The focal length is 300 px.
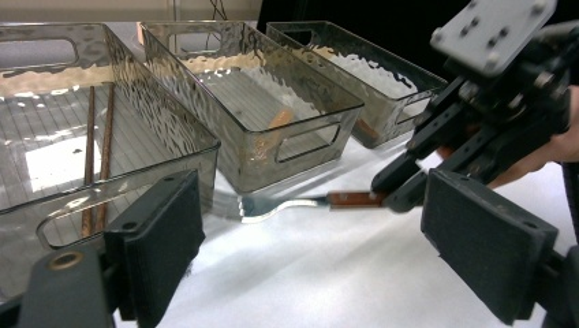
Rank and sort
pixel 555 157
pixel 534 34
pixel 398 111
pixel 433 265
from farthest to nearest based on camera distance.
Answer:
pixel 398 111 > pixel 433 265 > pixel 555 157 > pixel 534 34

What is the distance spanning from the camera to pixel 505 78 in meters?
0.182

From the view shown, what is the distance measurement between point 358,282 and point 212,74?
1.213 ft

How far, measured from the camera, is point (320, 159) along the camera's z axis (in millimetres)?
339

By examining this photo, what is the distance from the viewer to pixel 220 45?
458 mm

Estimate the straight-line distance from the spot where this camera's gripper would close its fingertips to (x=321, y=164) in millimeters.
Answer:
239

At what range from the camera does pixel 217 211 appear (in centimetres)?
27.0

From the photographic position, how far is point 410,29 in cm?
74.9

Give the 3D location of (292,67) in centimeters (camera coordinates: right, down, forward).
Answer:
(0.5, -12.9, 39.7)

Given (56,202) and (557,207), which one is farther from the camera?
(557,207)

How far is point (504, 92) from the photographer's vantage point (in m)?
0.190

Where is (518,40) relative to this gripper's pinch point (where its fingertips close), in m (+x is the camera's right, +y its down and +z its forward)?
(0.114, -0.074, 0.045)

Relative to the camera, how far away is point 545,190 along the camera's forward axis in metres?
0.413

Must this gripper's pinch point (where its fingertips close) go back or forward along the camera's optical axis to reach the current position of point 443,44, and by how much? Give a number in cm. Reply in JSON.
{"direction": "forward", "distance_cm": 7.5}

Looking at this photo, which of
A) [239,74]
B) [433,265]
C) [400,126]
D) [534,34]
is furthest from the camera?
[239,74]

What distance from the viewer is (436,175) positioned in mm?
93

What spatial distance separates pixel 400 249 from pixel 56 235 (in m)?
0.286

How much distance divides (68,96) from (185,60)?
0.518ft

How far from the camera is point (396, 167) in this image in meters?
0.237

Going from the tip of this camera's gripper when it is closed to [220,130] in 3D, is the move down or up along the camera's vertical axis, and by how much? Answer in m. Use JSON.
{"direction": "up", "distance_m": 0.039}

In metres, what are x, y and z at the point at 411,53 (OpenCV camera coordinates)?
(0.319, -0.288, 0.770)

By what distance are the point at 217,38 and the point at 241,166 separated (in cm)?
27.3

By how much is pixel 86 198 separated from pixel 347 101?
26.8 centimetres

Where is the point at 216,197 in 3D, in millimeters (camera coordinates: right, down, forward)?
(-69, 31, 280)

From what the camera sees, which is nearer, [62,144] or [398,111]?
[62,144]

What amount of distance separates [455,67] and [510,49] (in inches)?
1.18

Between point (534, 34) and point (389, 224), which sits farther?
point (389, 224)
